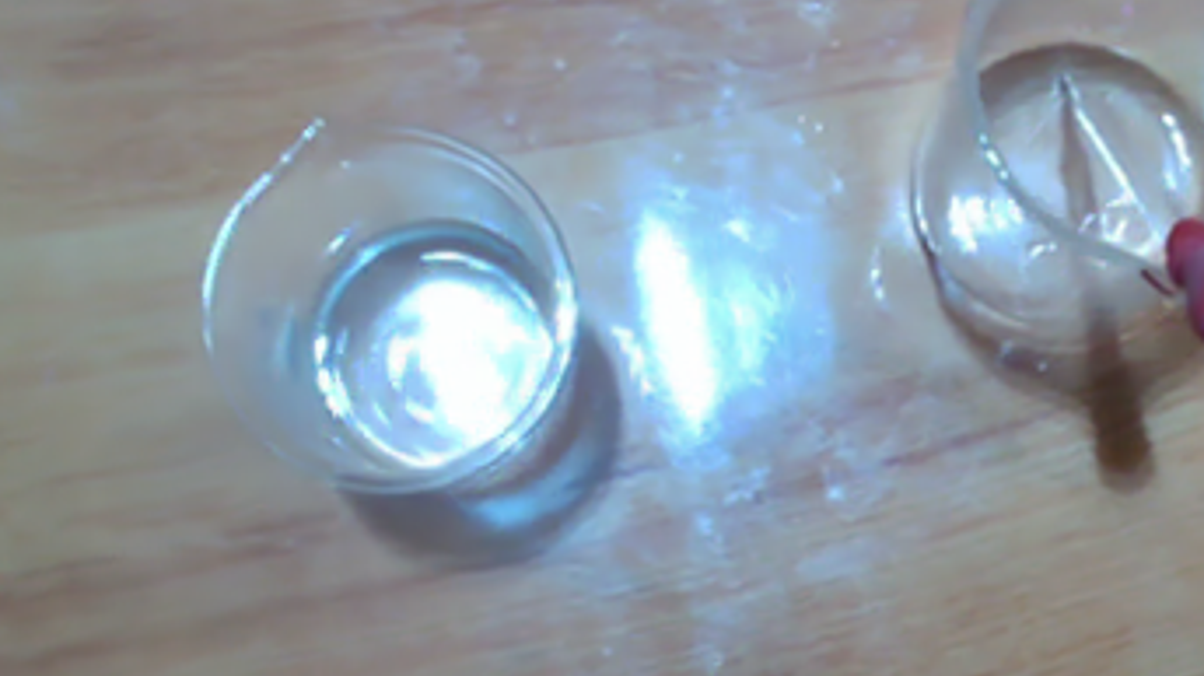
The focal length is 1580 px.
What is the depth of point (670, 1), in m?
0.398
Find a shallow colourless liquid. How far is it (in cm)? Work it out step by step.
Location: (432, 348)
Opposite edges: (322, 397), (547, 284)
Span in pixels = sqrt((547 - 322)^2 + (397 - 284)^2) = 252 px
True span: about 6.1 cm
Depth = focal length * true span / span in pixels = 1580 * 6.1 / 252 = 38.2 cm
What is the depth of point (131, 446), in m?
0.393
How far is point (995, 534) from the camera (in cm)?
39.4
